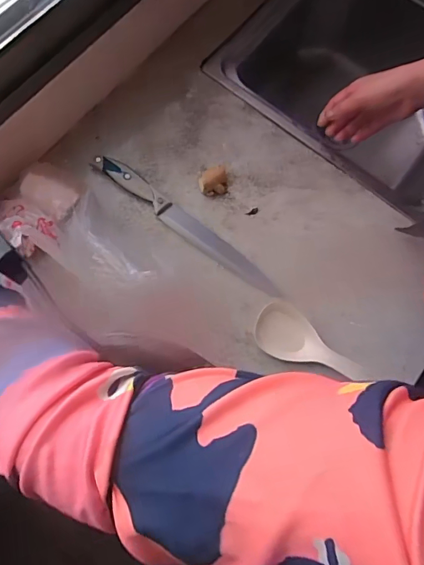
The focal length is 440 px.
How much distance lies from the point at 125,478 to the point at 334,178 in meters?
0.539

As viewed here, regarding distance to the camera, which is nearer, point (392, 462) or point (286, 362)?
point (392, 462)

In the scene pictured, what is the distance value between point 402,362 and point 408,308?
71 mm

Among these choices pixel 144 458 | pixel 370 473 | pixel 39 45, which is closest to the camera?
pixel 370 473

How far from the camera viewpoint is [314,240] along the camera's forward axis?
2.056ft

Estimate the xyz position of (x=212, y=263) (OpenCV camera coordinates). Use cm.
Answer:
(0.1, -2.7, 59.9)

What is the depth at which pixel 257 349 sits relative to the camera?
23.00 inches

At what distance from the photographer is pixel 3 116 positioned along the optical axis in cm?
49.3

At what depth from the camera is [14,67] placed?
17.81 inches

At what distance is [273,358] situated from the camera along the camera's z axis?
580 mm

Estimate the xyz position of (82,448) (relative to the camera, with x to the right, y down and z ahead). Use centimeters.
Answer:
(-6.4, 8.0, 22.6)

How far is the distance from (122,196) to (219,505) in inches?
19.20

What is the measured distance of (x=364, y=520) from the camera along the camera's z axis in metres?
0.162

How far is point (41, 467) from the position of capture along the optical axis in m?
0.227

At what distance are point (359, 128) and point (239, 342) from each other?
34.6 centimetres

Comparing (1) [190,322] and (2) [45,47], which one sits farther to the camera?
(1) [190,322]

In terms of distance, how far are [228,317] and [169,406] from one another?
37.7 centimetres

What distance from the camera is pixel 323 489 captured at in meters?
0.170

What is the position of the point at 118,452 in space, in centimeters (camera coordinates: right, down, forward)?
(-4.5, 8.0, 22.2)

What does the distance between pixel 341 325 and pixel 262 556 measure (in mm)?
454

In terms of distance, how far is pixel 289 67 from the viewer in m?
0.926

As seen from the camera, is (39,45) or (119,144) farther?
(119,144)

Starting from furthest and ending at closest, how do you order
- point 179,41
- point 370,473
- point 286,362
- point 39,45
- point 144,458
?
point 179,41, point 286,362, point 39,45, point 144,458, point 370,473
